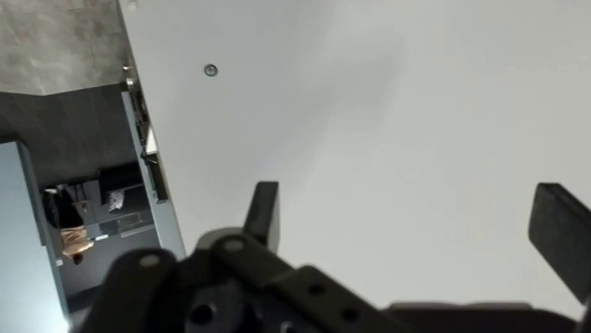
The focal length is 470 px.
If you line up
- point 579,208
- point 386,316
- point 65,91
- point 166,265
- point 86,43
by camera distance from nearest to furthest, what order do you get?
point 386,316 → point 166,265 → point 579,208 → point 86,43 → point 65,91

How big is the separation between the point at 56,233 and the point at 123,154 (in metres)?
1.395

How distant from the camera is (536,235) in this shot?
156 millimetres

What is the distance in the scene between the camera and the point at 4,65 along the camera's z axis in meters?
3.672

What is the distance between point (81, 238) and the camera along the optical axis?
6842 mm

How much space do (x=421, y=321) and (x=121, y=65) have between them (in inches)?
179.95

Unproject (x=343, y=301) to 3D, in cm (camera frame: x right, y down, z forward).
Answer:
(0.9, 2.5, 8.9)

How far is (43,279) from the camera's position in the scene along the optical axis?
4.911 metres

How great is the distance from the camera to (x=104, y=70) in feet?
14.079

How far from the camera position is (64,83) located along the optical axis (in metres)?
4.294

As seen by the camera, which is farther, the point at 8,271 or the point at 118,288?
the point at 8,271

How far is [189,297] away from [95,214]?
25.111ft

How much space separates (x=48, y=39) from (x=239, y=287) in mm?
3919

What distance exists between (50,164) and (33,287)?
89.61 inches

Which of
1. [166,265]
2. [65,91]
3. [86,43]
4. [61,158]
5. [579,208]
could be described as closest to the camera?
[166,265]

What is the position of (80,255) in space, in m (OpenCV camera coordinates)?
(-3.013, 1.250, 6.790)

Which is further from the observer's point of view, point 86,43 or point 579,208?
point 86,43

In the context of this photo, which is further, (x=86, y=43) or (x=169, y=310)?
(x=86, y=43)

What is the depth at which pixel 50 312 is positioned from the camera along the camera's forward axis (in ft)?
15.918

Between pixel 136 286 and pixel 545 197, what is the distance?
0.413ft

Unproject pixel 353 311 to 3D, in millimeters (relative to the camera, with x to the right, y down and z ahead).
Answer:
(11, 27, 87)

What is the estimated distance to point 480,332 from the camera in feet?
0.293

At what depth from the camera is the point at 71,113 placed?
5064 millimetres
